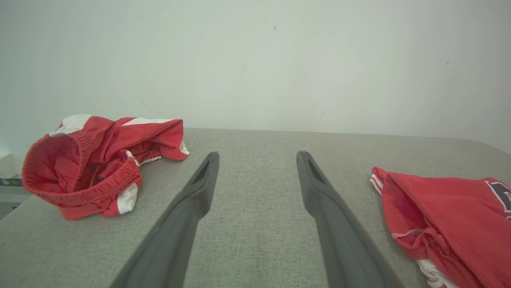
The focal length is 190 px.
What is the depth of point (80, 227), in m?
0.217
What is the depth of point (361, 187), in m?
0.288
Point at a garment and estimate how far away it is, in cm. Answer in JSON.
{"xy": [80, 171], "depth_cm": 21.3}
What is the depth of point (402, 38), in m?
0.548
